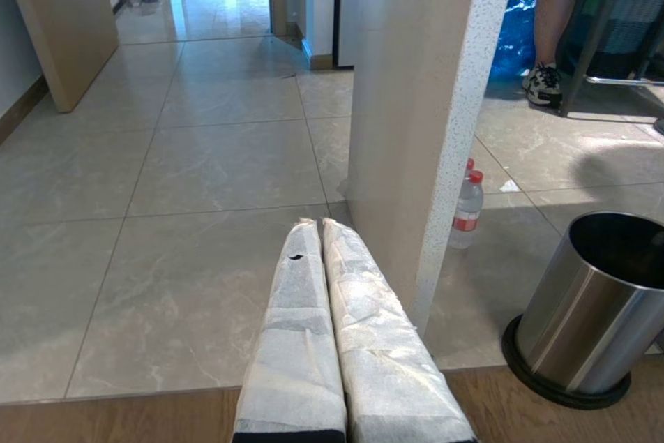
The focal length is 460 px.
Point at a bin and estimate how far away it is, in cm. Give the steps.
Pixel: (590, 342)
Opposite edges: (542, 395), (657, 222)
Size in the image = √((657 − 542)² + (395 − 222)²) = 208 px
True size ≈ 36.5 cm
Depth = focal length × true size ÷ size in the image = 460 × 36.5 ÷ 208 = 80.7 cm
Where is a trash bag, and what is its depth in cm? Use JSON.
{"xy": [516, 51], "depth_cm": 208.1}
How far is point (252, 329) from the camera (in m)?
1.016
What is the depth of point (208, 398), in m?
0.891
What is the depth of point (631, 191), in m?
1.385
